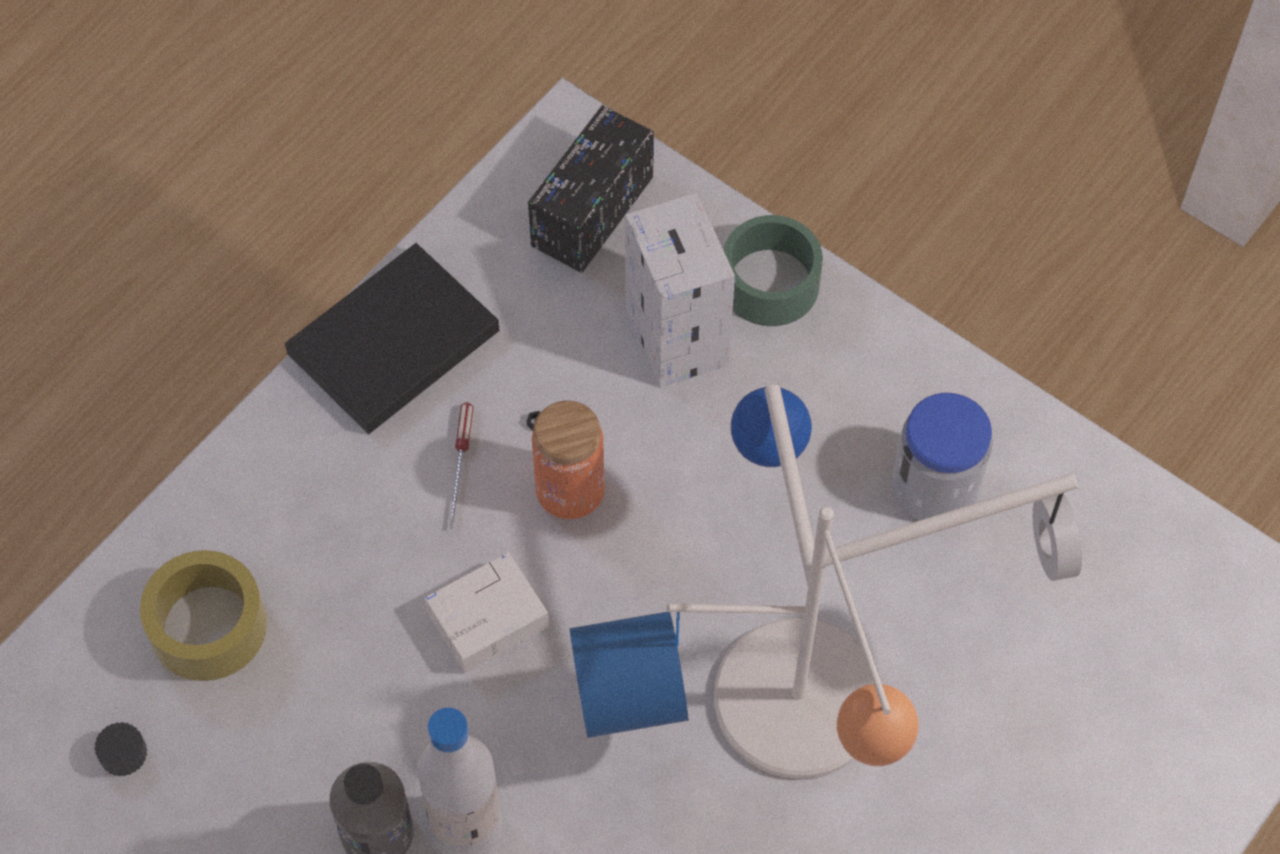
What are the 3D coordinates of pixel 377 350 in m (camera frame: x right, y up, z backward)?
(-0.241, 0.070, -2.246)

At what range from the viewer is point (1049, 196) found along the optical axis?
10.819 ft

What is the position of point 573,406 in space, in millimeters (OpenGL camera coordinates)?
(-57, 18, -2107)

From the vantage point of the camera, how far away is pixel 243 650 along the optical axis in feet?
6.88

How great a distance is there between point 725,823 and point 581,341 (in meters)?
0.48

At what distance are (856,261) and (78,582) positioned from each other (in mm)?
1388

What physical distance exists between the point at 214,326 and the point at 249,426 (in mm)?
996

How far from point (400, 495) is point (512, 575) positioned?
0.471 feet

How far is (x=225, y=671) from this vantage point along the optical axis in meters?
2.11

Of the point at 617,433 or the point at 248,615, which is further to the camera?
the point at 617,433

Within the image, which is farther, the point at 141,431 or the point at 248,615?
the point at 141,431

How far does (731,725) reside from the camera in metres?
2.08

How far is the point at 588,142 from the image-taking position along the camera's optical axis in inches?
90.07

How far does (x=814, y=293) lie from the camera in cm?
227.3

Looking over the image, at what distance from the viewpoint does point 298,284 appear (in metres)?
3.23

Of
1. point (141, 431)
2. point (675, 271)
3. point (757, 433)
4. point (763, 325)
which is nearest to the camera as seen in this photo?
point (757, 433)

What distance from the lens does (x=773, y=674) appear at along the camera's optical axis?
82.80 inches
